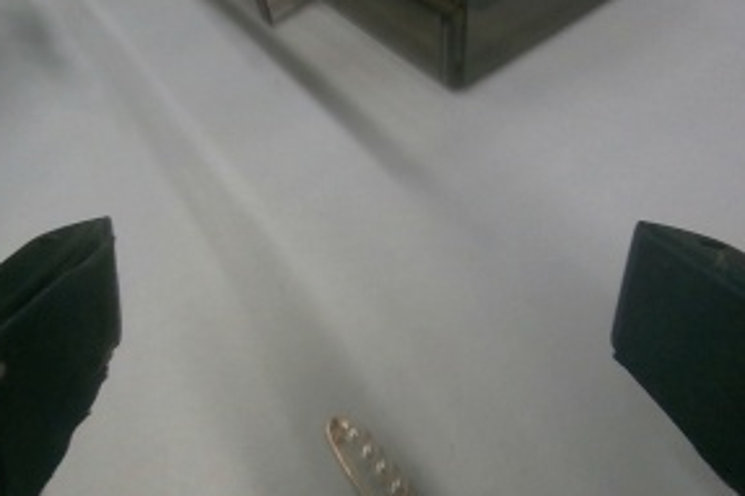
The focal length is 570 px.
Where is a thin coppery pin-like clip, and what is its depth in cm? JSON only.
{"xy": [382, 489], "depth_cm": 14.4}
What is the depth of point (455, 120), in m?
0.218
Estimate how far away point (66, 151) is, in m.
0.246
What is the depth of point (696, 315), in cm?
7.6
